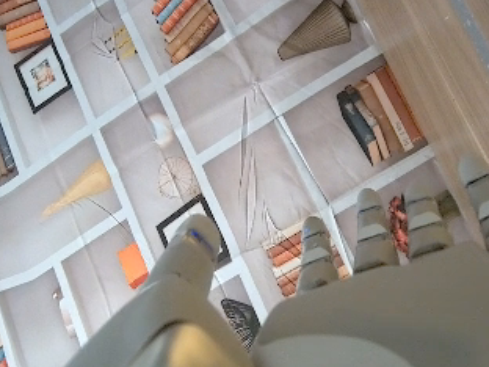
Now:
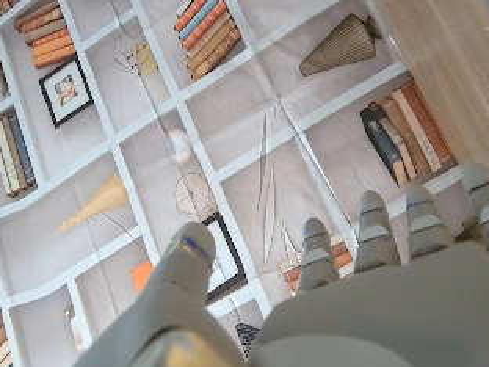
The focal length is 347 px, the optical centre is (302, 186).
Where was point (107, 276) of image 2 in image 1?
[93, 259]
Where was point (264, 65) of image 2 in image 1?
[242, 49]
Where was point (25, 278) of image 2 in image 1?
[11, 263]
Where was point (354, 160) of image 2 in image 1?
[331, 141]
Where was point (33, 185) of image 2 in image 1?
[14, 172]
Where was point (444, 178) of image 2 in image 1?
[415, 157]
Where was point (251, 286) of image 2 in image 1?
[235, 263]
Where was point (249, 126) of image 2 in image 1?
[230, 109]
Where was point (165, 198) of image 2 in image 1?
[148, 181]
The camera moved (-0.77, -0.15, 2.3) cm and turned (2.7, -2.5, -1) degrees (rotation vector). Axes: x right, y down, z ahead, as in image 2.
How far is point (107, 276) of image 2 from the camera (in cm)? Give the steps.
Same point in image 1: (93, 259)
Lens distortion: small, but non-square pixels can throw off triangulation
Estimated depth ≈ 56.1 cm
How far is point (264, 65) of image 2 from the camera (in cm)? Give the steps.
Same point in image 1: (242, 49)
Lens distortion: small, but non-square pixels can throw off triangulation
Estimated depth ≈ 55.7 cm
